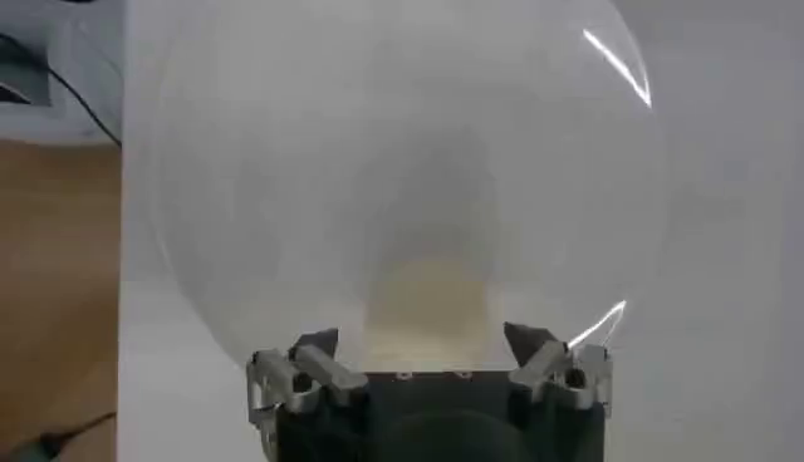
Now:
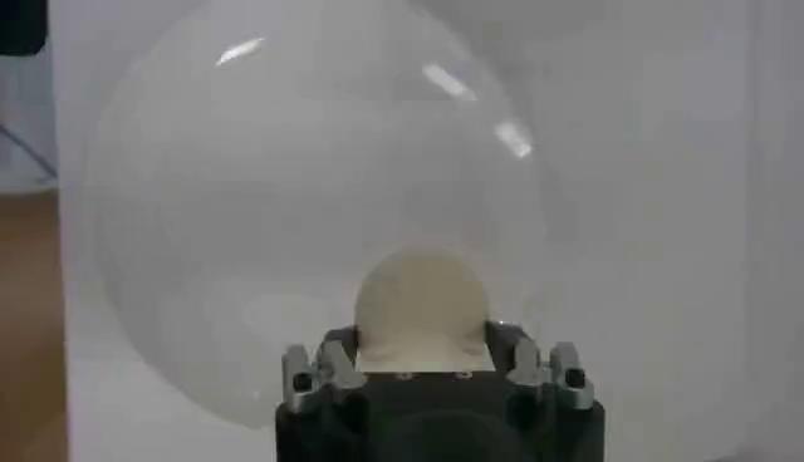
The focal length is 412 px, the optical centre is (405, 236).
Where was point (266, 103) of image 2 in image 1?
[362, 43]
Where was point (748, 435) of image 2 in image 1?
out of view
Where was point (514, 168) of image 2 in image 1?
[637, 144]
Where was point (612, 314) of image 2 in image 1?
[723, 324]
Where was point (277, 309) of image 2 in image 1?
[353, 283]
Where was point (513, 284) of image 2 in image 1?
[620, 279]
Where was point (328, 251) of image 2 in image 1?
[416, 222]
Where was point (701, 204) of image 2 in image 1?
out of view
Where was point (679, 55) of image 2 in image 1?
out of view
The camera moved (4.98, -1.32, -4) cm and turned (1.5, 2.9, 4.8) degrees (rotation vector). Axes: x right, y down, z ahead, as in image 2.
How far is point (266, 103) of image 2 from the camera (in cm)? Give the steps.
Match in image 1: (362, 43)
Lens distortion: small
With the camera's turn undone = (362, 43) rotated by (-1.5, -2.9, -4.8) degrees = (326, 60)
Disparity in x = 326 − 266 = 60 px
Pixels from centre = 326 − 405 = -79 px
Depth = (focal length × move right − pixels from centre × move ahead) ÷ disparity = (412 × 4.98 − (-79) × (-4)) ÷ 60 = (2051.76 − 316) ÷ 60 = 1735.76 ÷ 60 = 28.9 cm
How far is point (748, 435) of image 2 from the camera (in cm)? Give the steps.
Match in image 1: out of view, so can't triangulate
Estimated depth ≈ 39.7 cm
